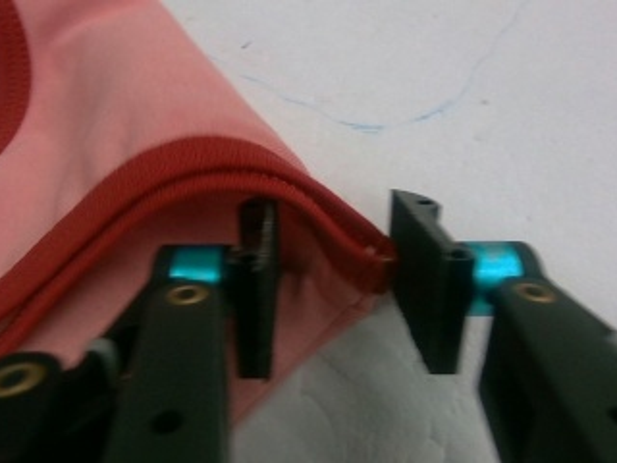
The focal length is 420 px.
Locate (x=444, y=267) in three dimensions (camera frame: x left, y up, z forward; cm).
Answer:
(-2.3, -0.6, 7.1)

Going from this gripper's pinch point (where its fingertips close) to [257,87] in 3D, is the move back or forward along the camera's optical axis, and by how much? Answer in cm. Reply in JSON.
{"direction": "forward", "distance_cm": 3.1}

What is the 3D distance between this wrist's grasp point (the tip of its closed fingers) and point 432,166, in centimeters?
4.5

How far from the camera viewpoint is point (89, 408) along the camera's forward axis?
0.057 meters

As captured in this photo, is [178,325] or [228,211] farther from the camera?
[228,211]

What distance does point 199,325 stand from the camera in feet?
0.204

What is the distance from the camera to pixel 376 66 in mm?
149

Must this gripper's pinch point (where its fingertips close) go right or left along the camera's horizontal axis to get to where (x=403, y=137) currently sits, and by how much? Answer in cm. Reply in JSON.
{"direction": "right", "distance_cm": 2.6}

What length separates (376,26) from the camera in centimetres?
15.9

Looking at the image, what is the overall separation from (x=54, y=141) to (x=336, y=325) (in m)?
0.093

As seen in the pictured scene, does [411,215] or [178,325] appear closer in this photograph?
[178,325]

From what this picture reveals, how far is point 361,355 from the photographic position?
0.101 metres

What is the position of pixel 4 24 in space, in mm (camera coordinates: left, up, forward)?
(93, 63, 124)

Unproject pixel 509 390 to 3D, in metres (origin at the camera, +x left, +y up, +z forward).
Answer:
(-0.031, -0.024, 0.065)

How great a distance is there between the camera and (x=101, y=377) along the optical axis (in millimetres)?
60

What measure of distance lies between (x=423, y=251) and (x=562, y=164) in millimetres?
78

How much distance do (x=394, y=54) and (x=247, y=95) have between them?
5.5cm

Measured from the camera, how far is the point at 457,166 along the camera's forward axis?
0.420 feet

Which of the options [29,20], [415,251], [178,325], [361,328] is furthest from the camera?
[29,20]

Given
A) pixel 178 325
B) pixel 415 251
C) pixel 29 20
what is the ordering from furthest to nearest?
pixel 29 20
pixel 415 251
pixel 178 325

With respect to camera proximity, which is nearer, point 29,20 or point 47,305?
point 47,305

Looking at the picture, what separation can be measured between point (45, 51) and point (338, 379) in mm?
127

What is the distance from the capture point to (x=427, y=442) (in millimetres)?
92

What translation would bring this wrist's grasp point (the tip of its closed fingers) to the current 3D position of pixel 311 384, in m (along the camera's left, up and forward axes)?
(0.004, -0.029, -0.015)

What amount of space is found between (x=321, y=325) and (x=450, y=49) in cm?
11.3

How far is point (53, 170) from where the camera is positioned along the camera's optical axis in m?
0.111

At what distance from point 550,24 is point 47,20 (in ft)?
0.575
